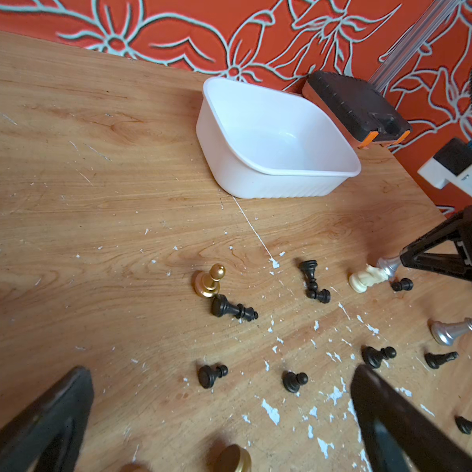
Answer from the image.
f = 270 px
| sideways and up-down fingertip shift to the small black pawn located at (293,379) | 6.5cm to the right; 13.1cm down |
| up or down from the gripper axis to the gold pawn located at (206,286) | Down |
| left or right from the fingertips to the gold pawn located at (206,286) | Left |
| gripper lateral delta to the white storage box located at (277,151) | 9.5cm to the right |
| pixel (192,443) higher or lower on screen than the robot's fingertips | Lower |
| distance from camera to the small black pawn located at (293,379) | 23.6cm |
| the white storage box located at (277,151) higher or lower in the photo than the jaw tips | Higher |
